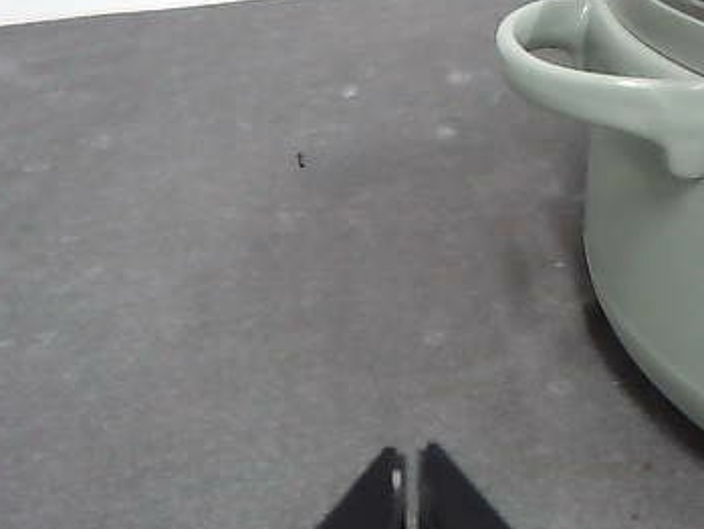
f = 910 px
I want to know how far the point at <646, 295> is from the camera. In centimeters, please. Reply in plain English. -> In this image, the depth of the point at <646, 295> is roughly 25.4cm.
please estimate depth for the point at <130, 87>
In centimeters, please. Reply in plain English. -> The camera's distance to the point at <130, 87> comes out to 59.6cm.
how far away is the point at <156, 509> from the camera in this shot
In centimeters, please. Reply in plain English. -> From the look of it, the point at <156, 509> is 28.9cm from the camera.
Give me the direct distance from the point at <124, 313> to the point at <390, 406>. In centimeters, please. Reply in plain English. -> The Euclidean distance from the point at <124, 313> to the point at <390, 406> measures 12.8cm.
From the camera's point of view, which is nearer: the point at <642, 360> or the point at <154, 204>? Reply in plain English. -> Between the point at <642, 360> and the point at <154, 204>, the one closer to the camera is the point at <642, 360>.
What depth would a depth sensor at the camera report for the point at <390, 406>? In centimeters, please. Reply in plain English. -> The camera sees the point at <390, 406> at a depth of 31.2cm.
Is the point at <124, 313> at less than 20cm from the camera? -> no
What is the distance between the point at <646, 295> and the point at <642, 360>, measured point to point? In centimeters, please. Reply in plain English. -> The 3D distance between the point at <646, 295> and the point at <642, 360> comes to 2.6cm.
